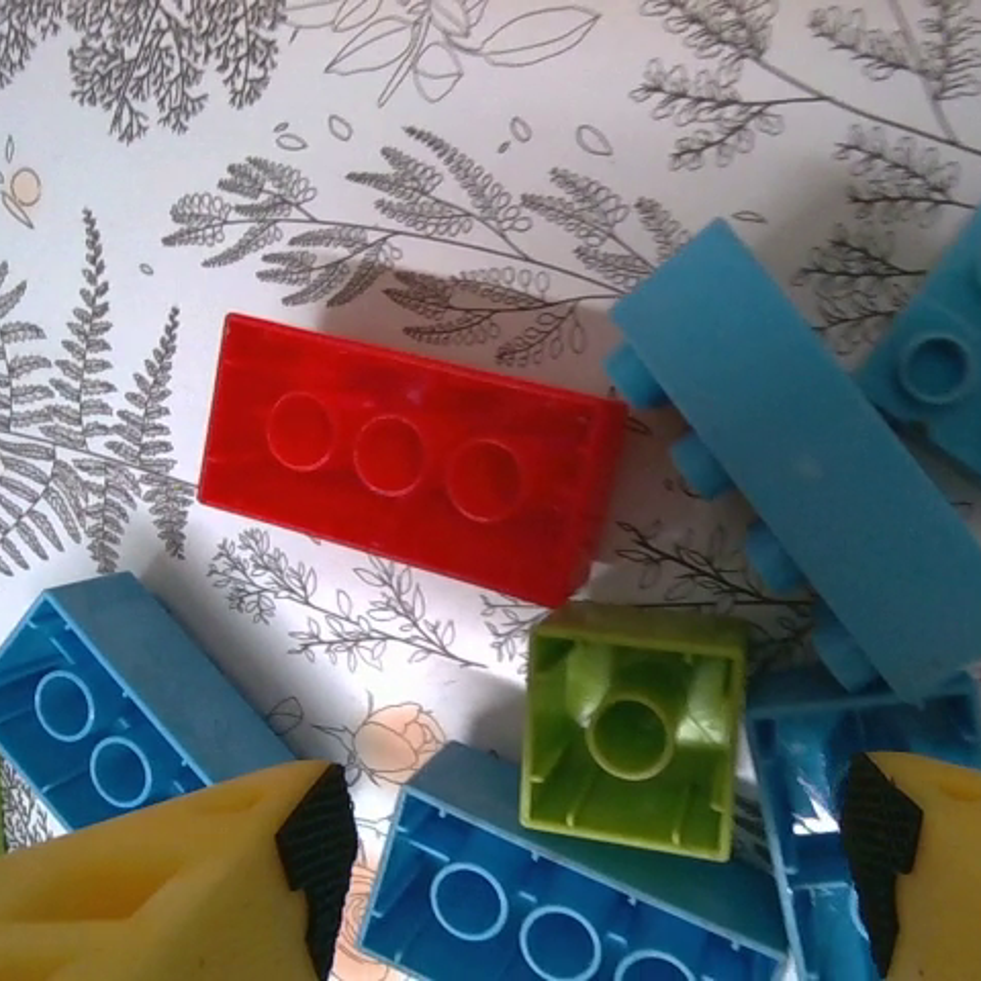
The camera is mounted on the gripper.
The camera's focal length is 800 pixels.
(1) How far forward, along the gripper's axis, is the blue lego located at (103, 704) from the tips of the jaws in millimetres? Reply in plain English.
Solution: 45 millimeters in the pointing direction.
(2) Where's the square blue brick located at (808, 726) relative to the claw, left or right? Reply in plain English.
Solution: Right.
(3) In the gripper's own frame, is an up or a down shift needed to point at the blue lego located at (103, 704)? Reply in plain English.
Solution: It's down in the gripper's frame.
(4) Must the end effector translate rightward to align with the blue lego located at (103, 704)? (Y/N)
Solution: N
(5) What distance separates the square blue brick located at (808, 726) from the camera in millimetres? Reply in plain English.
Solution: About 120 millimeters from the camera.
